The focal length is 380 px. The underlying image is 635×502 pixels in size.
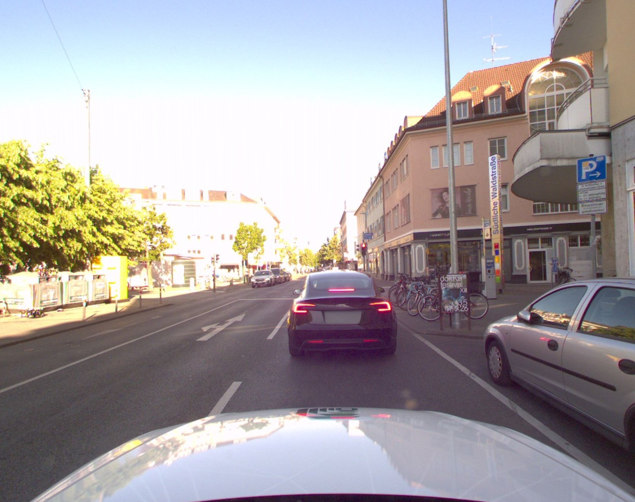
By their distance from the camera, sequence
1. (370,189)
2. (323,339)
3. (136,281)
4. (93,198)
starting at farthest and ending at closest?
(370,189)
(136,281)
(93,198)
(323,339)

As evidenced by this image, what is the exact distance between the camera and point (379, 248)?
1717 inches

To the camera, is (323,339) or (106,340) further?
(106,340)

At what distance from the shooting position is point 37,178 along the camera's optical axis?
15.4 meters

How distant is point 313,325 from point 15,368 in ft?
17.2

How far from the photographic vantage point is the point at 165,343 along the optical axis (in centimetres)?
811

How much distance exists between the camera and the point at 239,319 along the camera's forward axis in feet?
37.7

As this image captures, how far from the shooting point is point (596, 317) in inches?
118

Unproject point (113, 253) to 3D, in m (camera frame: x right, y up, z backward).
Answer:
(-11.08, -0.16, -20.62)

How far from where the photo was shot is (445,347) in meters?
6.79

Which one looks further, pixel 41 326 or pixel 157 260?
pixel 157 260

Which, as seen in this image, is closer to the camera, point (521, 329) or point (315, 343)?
point (521, 329)

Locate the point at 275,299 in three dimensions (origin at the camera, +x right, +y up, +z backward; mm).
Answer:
(-2048, -2368, -18352)

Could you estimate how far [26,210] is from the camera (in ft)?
49.1

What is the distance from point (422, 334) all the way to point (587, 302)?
5.11 metres

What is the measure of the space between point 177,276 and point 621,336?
124 ft

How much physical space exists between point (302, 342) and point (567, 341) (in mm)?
3546

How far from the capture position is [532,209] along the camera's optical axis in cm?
2456

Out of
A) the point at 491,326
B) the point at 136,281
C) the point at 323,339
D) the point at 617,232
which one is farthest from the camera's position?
the point at 136,281

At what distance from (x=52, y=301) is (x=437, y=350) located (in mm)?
15389

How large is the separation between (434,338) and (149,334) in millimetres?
6870

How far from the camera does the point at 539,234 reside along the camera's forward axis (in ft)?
79.9

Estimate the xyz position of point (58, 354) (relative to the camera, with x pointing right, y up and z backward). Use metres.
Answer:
(-5.13, -2.04, -7.45)
